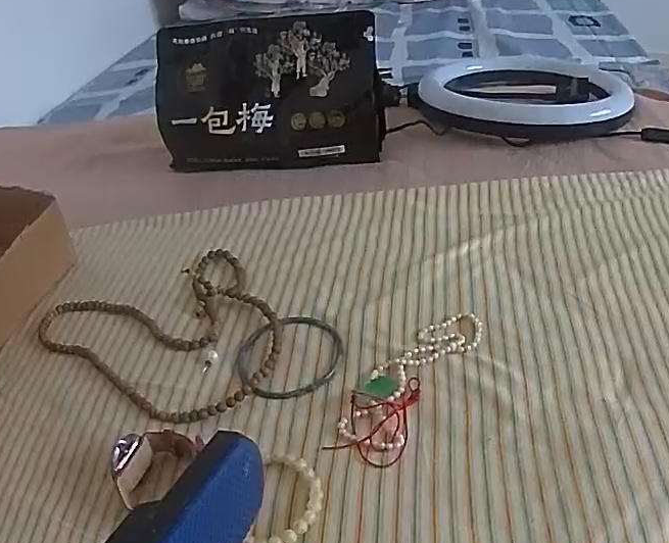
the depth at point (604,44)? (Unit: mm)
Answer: About 930 millimetres from the camera.
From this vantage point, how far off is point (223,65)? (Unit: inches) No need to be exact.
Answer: Approximately 24 inches.
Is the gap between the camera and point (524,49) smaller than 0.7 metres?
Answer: Nope.
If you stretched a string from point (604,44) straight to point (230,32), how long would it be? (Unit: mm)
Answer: Just about 659 millimetres.
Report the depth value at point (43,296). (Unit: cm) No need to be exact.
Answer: Estimated at 50 centimetres.
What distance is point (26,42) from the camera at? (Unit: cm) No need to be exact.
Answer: About 91 centimetres.
